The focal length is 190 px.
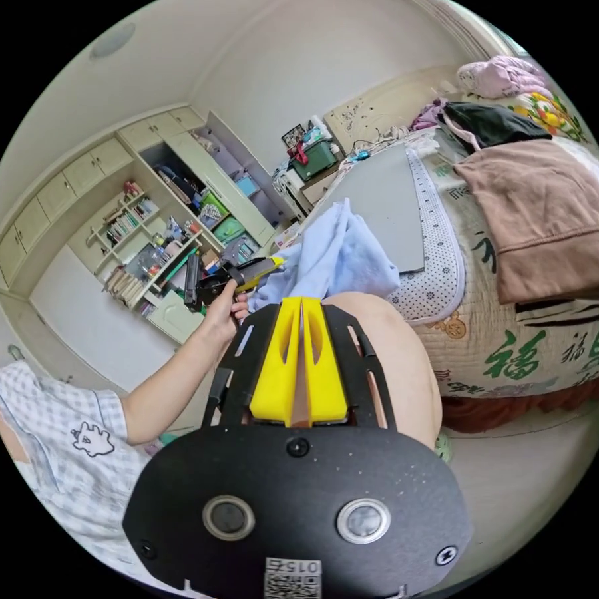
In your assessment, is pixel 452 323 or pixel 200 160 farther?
pixel 200 160

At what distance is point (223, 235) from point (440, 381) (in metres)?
2.63

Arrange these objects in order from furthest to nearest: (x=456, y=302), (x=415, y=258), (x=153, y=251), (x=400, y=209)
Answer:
(x=153, y=251)
(x=400, y=209)
(x=415, y=258)
(x=456, y=302)

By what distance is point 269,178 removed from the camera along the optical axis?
2517mm

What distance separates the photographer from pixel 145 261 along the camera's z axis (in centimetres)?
175.0

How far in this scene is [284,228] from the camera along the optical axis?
3045 mm

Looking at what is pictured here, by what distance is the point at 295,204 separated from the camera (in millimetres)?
2303

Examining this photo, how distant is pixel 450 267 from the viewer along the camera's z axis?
0.21m

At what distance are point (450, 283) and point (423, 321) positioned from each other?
6.8 cm

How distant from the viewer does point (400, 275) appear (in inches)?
10.56

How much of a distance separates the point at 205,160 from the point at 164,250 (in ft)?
4.83

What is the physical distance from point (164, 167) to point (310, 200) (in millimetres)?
2017

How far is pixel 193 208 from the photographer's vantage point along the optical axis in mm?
2080

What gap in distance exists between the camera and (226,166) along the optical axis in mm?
2477

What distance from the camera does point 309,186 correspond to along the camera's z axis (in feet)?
6.41

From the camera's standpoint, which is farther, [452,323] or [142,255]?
[142,255]

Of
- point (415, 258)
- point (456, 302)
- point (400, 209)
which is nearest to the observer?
point (456, 302)

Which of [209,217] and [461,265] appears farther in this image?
[209,217]

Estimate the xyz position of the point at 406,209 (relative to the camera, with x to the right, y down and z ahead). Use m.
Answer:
(0.257, -0.216, 0.377)

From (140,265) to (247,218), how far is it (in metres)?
1.58

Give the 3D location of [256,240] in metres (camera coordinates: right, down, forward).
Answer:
(-0.627, -0.858, 2.620)

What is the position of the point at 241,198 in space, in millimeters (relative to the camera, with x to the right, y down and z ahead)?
(-853, -1492, 2478)

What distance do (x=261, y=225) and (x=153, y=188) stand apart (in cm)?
165.8
